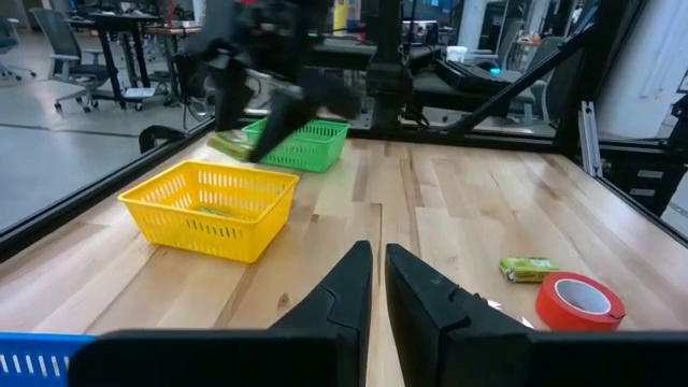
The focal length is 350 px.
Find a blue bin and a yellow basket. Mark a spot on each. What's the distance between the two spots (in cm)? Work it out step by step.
Blue bin: at (37, 354), depth ≈ 21.1 cm
Yellow basket: at (187, 198), depth ≈ 43.1 cm
Gap in the image plane ≈ 9.5 cm
Depth gap = 43.1 - 21.1 = 22.0 cm
Total distance = √(gap in the image plane² + depth gap²) = √(9.5² + 22.0²) = 24.0 cm
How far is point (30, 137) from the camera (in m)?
2.58
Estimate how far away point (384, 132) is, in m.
0.74
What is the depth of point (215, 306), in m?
0.30
